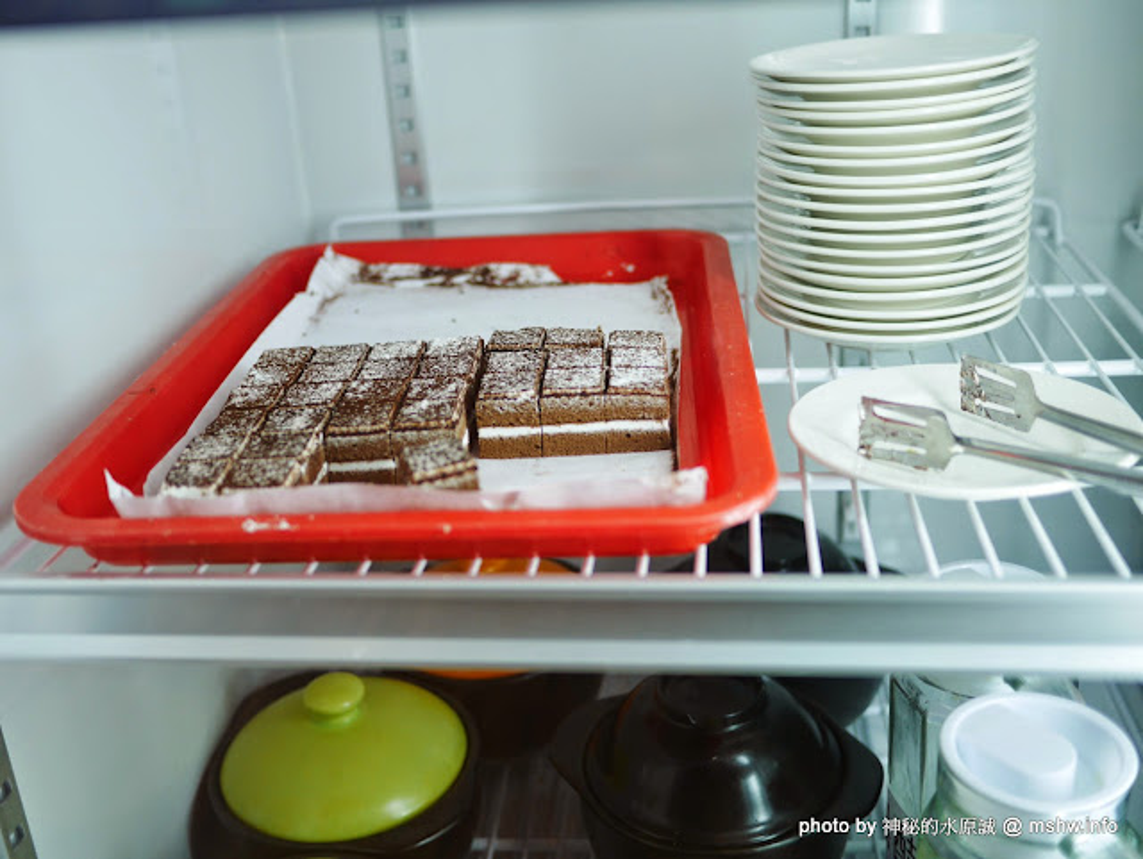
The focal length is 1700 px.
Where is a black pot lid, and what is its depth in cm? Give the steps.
Location: (711, 761)
Endpoints: (584, 759), (842, 765)
Span in pixels = sqrt((842 - 584)^2 + (765 - 759)^2) = 258 px
Physical span: about 13.1 cm
Depth = focal length * physical span / span in pixels = 1700 * 13.1 / 258 = 86.3 cm
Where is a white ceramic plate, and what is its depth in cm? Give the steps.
Location: (965, 472)
Endpoints: (790, 425), (1140, 429)
Span in pixels = sqrt((1140 - 790)^2 + (429 - 425)^2) = 350 px
Physical span: about 16.1 cm
Depth = focal length * physical span / span in pixels = 1700 * 16.1 / 350 = 78.2 cm
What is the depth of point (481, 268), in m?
1.072
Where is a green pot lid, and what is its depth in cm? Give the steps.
Location: (343, 759)
Endpoints: (222, 788), (465, 731)
Span in pixels = sqrt((465 - 222)^2 + (788 - 731)^2) = 250 px
Physical span: about 13.4 cm
Depth = focal length * physical span / span in pixels = 1700 * 13.4 / 250 = 91.1 cm
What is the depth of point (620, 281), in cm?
107.5
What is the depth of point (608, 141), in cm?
111.6
